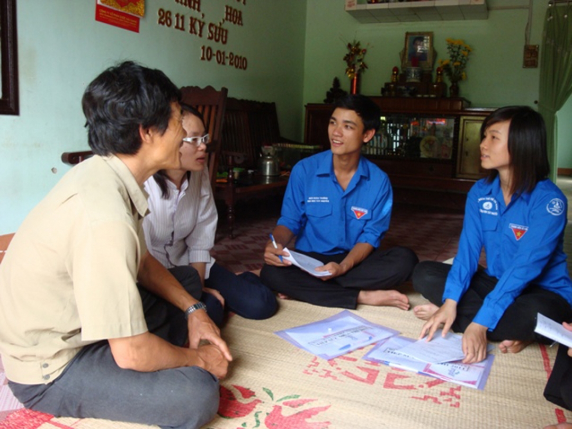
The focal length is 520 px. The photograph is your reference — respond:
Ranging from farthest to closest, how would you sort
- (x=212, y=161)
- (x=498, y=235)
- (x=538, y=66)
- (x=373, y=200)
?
(x=538, y=66) → (x=212, y=161) → (x=373, y=200) → (x=498, y=235)

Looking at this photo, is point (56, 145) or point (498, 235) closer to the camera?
point (498, 235)

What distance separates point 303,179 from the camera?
8.38ft

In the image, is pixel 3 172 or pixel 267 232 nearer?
pixel 3 172

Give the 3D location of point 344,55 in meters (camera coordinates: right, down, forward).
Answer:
(0.73, -1.99, 6.49)

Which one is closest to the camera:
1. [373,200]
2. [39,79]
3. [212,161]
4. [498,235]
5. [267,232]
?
[498,235]

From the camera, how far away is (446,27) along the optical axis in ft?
19.8

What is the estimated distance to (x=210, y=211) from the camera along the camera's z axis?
212 centimetres

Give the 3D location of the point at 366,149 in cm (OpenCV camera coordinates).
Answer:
(96, -77, 616)

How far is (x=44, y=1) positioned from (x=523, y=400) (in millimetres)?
3036

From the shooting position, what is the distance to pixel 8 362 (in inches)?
47.8

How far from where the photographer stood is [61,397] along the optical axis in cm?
125

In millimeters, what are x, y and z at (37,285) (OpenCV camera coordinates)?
(-540, 153, 1124)

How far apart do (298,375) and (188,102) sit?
2.68 meters

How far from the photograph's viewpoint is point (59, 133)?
3.14 meters

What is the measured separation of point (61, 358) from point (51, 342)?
58 millimetres

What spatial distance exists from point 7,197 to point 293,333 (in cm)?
188

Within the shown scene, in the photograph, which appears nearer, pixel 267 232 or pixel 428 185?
pixel 267 232

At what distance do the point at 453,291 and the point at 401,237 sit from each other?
2.32m

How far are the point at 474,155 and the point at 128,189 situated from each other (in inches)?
200

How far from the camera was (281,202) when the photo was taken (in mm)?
5762

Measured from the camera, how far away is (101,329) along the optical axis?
1.05m

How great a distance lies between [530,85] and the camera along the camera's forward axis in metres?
5.79
